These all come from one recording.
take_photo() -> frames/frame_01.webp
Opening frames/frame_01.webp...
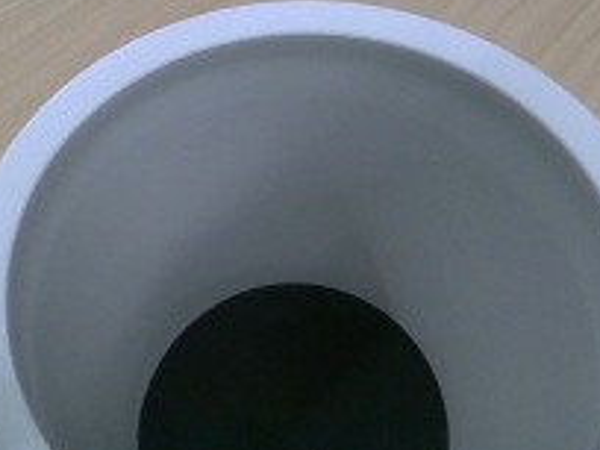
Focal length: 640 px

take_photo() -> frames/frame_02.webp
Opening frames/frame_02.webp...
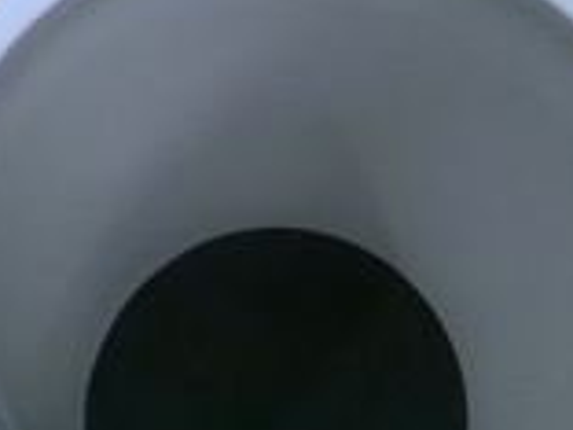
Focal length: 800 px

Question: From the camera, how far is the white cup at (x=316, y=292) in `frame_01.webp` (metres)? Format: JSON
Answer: {"estimate_m": 0.139}

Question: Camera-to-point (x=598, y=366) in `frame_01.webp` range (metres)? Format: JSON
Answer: {"estimate_m": 0.081}

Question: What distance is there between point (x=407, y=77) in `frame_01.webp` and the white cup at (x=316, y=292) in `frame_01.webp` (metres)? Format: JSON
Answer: {"estimate_m": 0.060}

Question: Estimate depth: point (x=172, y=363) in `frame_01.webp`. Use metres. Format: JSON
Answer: {"estimate_m": 0.130}

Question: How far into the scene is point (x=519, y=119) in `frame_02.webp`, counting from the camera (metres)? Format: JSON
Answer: {"estimate_m": 0.098}

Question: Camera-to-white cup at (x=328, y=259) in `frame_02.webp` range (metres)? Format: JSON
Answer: {"estimate_m": 0.138}

